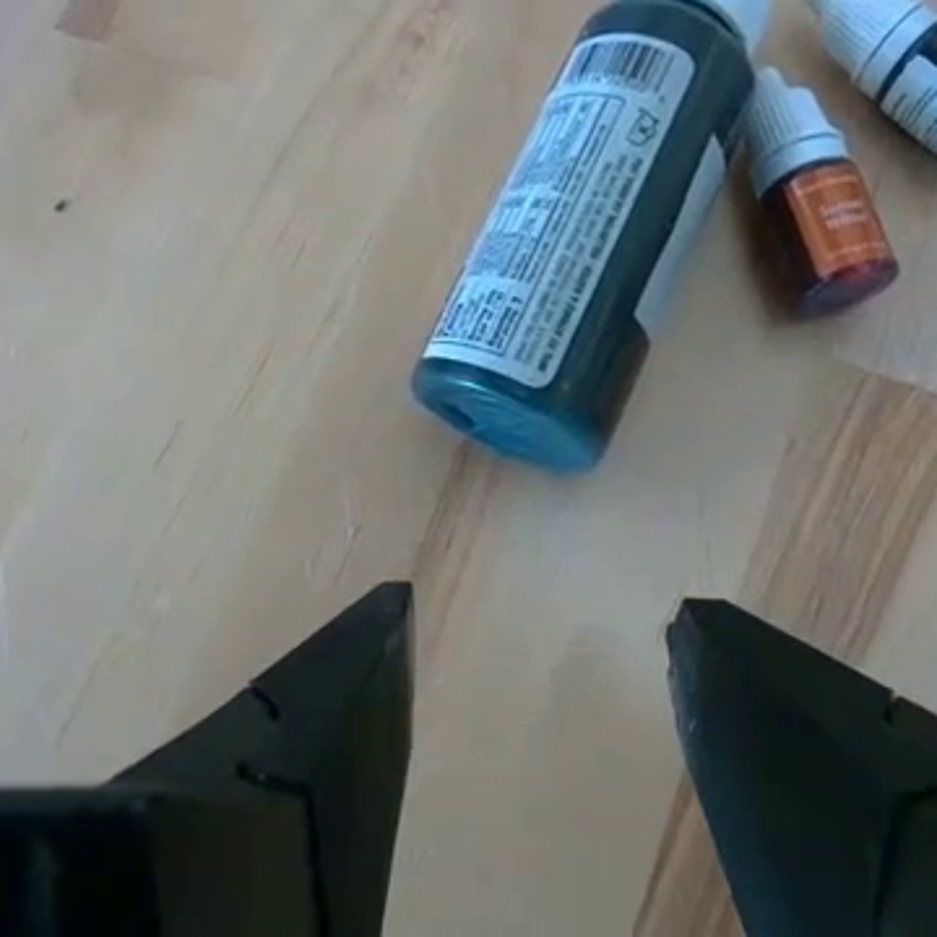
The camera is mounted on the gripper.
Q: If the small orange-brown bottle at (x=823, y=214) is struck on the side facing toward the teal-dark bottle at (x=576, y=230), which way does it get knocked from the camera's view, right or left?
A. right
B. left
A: A.
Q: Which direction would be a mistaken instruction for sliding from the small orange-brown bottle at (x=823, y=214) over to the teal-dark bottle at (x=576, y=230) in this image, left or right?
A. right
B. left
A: A.
